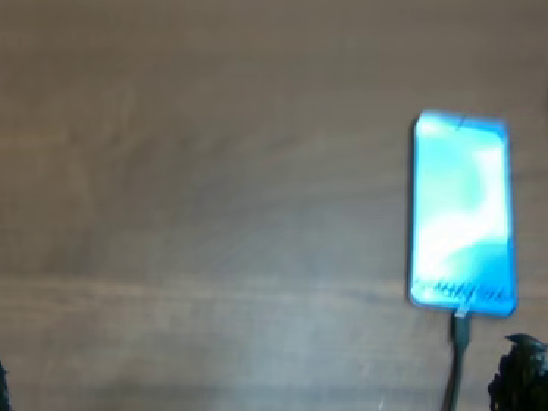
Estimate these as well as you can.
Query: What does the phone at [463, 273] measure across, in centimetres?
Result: 7.7 cm.
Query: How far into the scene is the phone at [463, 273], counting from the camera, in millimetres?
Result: 345 mm.
